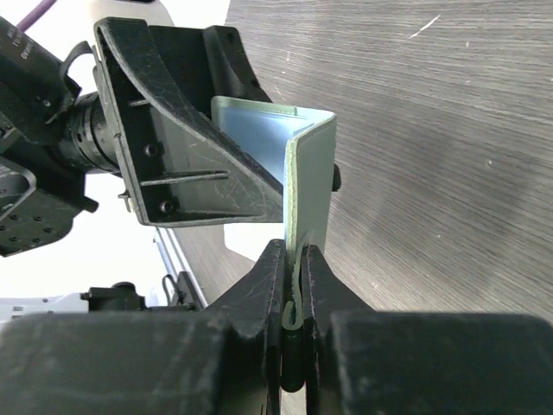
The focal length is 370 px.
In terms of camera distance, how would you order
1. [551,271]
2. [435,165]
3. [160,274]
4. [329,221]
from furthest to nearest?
[160,274] → [329,221] → [435,165] → [551,271]

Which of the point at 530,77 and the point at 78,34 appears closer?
the point at 530,77

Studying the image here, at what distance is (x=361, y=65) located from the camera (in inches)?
11.98

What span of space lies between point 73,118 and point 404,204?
222 millimetres

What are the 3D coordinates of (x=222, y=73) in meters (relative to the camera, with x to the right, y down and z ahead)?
(-0.031, -0.078, 0.219)

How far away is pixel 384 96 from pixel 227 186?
0.531ft

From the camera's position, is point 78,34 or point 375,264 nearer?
point 375,264

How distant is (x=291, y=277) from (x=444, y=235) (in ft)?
0.487

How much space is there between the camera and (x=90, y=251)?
2.469 ft

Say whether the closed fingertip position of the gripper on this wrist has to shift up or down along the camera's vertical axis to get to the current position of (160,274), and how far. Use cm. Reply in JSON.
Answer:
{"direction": "down", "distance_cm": 11.2}

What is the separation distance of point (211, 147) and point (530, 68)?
0.172 meters

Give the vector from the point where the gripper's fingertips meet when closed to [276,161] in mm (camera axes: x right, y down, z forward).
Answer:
(-7, -39, 29)

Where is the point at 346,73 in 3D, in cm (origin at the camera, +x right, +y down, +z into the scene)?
(6.1, -11.7, 32.1)

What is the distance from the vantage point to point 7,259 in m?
0.688

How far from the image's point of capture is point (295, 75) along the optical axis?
0.391 meters

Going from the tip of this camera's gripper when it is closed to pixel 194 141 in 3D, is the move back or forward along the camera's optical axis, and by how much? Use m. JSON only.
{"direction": "forward", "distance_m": 0.033}

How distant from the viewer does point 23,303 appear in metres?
0.425

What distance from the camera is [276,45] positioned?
17.10 inches

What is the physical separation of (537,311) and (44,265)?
0.786m

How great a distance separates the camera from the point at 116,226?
0.757 metres

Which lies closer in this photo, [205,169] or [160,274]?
[205,169]

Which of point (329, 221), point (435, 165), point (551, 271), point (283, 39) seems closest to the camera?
point (551, 271)

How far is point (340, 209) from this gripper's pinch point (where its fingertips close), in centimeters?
16.4

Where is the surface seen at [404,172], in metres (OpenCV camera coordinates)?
(0.089, -0.024, 0.254)

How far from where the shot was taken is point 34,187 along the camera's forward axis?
0.844 ft

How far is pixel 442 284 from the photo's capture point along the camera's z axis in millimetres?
219

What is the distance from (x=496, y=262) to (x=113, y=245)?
0.729m
